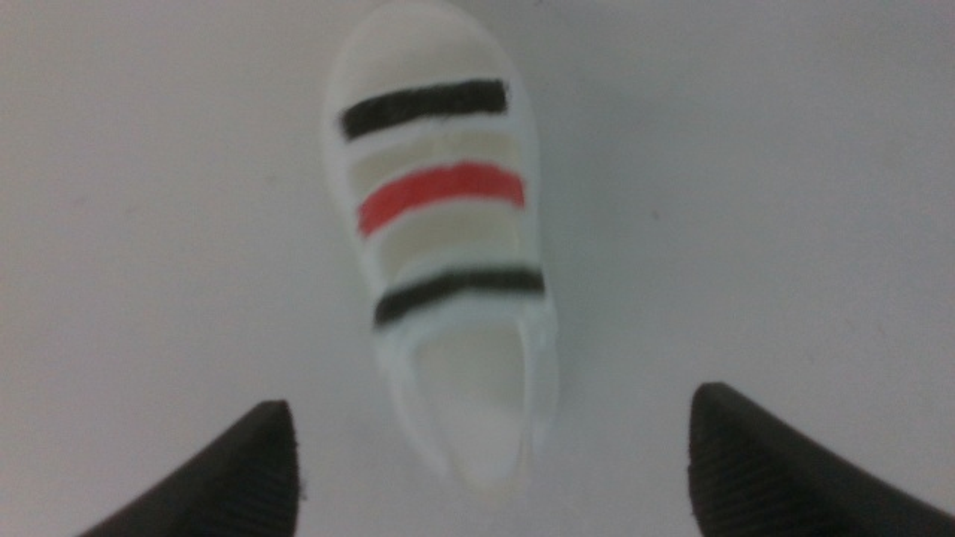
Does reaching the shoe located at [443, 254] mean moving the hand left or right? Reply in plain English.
The shoe located at [443, 254] is positioned to the gripper's left.

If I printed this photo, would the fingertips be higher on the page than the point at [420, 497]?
Yep.

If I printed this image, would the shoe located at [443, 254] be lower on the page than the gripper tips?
Nope.

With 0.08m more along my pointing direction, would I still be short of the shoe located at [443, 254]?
Nope

